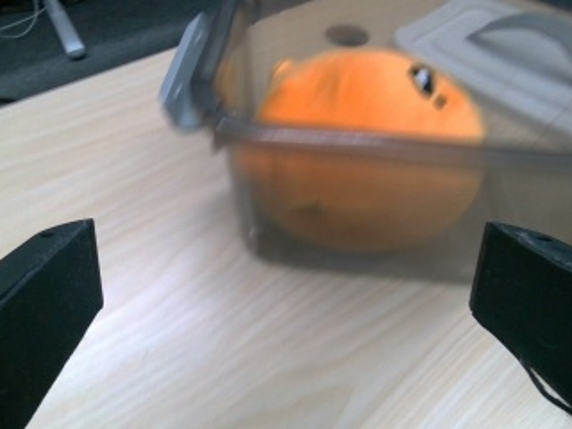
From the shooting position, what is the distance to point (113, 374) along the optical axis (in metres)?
0.211

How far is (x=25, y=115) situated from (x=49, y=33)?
1606 millimetres

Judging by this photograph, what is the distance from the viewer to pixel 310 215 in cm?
21.6

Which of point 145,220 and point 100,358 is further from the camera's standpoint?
point 145,220

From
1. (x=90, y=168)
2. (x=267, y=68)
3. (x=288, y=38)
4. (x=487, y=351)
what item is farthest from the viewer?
(x=288, y=38)

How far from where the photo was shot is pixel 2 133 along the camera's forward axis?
0.318 meters

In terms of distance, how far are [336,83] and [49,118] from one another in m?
0.270

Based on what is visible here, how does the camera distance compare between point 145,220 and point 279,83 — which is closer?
point 279,83

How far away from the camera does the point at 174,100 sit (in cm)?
17.9

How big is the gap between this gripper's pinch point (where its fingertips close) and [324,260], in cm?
15.7

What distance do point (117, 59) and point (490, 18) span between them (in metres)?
1.401

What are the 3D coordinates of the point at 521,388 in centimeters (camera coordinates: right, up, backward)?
(13.1, -9.8, -22.9)

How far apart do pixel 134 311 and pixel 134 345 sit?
0.021m

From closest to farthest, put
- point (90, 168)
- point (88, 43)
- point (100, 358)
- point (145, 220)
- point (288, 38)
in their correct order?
1. point (100, 358)
2. point (145, 220)
3. point (90, 168)
4. point (288, 38)
5. point (88, 43)

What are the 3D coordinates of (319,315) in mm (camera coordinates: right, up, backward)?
(20, -62, -243)

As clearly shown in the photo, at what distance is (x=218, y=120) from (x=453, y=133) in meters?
0.116

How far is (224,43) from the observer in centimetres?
19.8

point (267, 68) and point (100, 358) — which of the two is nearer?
point (100, 358)

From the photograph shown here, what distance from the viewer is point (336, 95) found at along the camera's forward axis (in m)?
0.207

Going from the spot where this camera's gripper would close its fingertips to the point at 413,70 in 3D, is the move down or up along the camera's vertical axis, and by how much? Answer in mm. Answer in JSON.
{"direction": "up", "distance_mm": 83}

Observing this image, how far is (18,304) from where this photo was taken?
5.7 cm

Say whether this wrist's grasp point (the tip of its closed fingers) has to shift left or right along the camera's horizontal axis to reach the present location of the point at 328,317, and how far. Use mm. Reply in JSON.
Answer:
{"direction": "right", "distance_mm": 26}

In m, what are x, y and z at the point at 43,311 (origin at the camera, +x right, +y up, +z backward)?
(-0.042, -0.017, -0.063)

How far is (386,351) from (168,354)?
0.128 metres

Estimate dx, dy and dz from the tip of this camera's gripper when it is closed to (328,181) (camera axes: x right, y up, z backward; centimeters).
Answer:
(2.0, 2.3, -7.0)

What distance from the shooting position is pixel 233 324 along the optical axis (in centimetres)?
23.5

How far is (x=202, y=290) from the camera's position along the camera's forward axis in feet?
0.807
